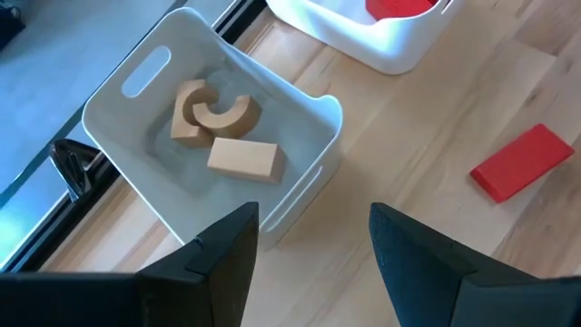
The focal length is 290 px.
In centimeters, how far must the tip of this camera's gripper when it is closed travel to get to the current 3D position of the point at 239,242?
4.1

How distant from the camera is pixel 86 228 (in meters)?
0.314

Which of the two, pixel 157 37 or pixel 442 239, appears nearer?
pixel 442 239

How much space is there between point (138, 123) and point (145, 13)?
1.918 meters

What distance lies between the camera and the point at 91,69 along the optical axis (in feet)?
5.873

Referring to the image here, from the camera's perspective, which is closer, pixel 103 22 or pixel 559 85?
pixel 559 85

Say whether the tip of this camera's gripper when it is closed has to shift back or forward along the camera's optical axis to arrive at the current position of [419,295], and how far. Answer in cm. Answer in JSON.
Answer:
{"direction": "back", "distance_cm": 3.5}

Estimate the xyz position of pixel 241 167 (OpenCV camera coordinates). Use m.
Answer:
(-0.044, 0.001, 0.256)

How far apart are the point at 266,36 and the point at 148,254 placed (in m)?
0.261

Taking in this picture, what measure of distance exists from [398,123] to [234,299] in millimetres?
230

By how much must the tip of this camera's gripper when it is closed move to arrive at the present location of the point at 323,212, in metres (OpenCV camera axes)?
(0.017, 0.021, 0.148)

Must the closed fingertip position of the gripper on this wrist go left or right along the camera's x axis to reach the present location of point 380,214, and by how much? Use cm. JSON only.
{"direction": "right", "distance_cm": 1.9}

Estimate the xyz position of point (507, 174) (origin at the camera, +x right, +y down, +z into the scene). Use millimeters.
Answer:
(160, 6, 217)

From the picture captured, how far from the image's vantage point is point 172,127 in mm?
284

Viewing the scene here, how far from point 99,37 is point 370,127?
220.5cm

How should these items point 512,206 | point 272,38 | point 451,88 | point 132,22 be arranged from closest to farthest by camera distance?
point 512,206 < point 451,88 < point 272,38 < point 132,22

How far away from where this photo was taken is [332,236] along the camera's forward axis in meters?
0.249

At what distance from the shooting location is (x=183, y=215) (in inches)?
9.64

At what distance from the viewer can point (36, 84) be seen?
188.8 cm

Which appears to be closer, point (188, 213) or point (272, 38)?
point (188, 213)

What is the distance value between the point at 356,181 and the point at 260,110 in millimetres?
119

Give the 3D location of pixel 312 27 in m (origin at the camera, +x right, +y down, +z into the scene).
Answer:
(0.020, -0.138, 0.292)

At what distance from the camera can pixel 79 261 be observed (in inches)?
12.01

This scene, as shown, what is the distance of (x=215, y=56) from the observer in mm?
306

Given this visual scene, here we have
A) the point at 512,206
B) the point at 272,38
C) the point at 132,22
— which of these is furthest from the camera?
the point at 132,22

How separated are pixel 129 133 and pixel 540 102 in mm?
371

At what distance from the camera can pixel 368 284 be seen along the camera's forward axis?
0.232 metres
